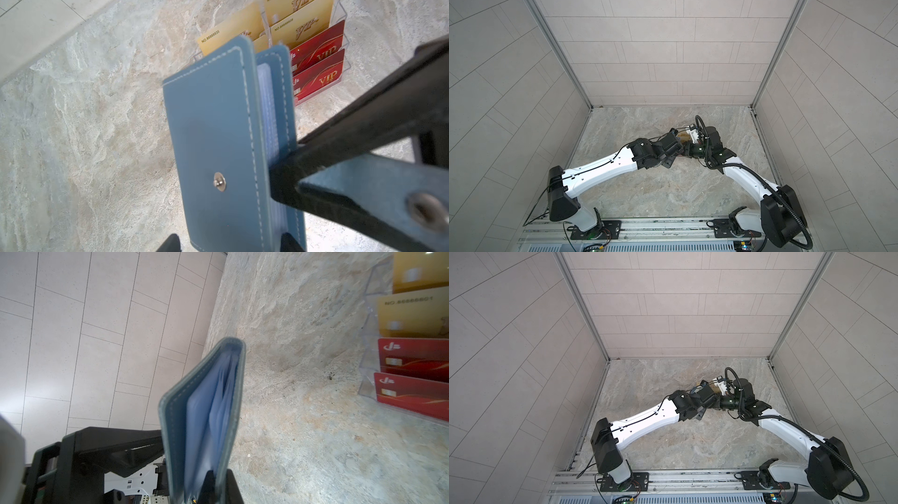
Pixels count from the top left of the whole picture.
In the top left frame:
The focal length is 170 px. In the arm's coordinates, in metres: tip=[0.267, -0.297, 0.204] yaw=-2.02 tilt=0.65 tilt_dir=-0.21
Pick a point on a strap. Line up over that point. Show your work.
Strap: pixel (392, 192)
Going straight down, the gripper lands at: (248, 196)
Error right in the image ≈ 0.060 m
Error up in the image ≈ 0.029 m
Image right, in the arm's axes = (cos(yaw), sin(yaw)) = (cos(-2.02), sin(-2.02)) = (-0.434, -0.901)
Image up, in the arm's axes = (-sin(yaw), cos(yaw)) = (0.901, -0.434)
Move = error right × image right + error up × image up = 0.060 × (-0.434, -0.901) + 0.029 × (0.901, -0.434) = (0.000, -0.067) m
Target = tip + move = (0.267, -0.297) + (0.000, -0.067) = (0.267, -0.364) m
Distance to move = √(0.000² + (-0.067)²) = 0.067 m
Lined up to begin with (within 0.02 m)? 0.067 ≥ 0.02, so no
